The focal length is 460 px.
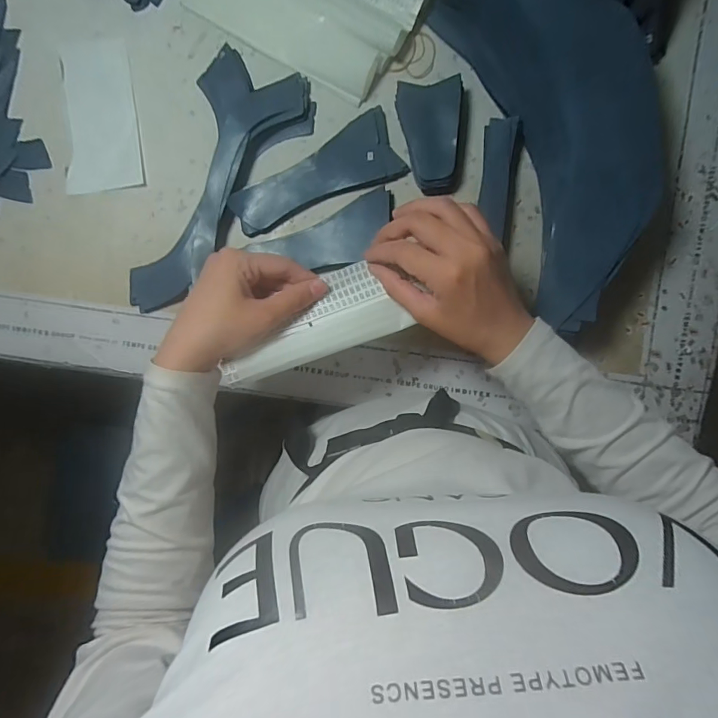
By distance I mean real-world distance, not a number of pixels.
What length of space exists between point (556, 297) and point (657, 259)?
0.146 m

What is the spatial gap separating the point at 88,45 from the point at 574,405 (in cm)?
55.7

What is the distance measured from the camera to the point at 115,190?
0.459m

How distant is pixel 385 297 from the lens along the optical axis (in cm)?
34.9

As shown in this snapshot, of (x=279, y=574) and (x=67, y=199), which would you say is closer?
(x=279, y=574)

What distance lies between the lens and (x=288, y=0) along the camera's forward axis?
1.440 feet

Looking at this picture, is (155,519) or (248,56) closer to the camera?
(155,519)

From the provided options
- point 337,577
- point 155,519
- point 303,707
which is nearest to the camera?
point 303,707

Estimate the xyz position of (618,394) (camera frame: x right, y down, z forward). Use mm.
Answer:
(184, 25, 324)

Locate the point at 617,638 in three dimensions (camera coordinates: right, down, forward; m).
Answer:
(0.082, 0.089, 0.145)

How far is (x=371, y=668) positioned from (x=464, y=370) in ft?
1.106

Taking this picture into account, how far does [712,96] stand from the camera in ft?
1.452

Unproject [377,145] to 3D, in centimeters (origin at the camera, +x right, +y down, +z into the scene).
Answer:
(1.8, -20.8, 44.5)

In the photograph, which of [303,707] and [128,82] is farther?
[128,82]

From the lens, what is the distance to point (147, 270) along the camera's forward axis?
0.454 m

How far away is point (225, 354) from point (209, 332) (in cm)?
1.7

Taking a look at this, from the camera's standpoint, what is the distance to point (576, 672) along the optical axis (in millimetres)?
139

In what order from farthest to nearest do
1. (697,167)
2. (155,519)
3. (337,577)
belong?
(697,167) → (155,519) → (337,577)

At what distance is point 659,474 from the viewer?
30.7 cm

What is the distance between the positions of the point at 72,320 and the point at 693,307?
620mm

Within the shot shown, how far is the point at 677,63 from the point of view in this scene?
44.3 centimetres

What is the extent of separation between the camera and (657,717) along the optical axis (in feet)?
0.424

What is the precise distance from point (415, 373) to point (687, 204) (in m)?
0.311
